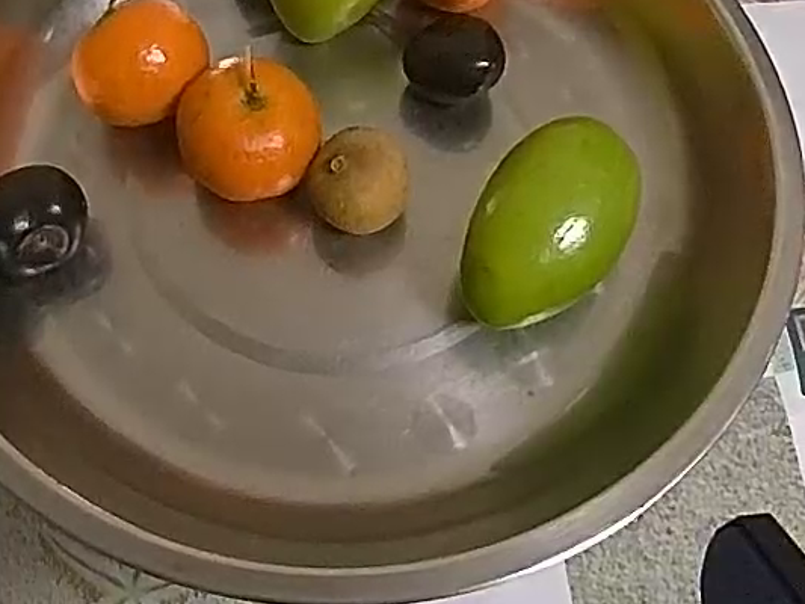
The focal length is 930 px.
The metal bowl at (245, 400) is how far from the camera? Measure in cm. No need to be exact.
22 centimetres, roughly.
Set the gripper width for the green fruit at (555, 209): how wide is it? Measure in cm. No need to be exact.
Maybe 4 centimetres.
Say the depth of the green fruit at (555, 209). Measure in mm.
Estimated at 207 millimetres.
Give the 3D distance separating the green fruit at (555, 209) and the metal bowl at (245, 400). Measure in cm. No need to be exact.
Estimated: 9 centimetres.
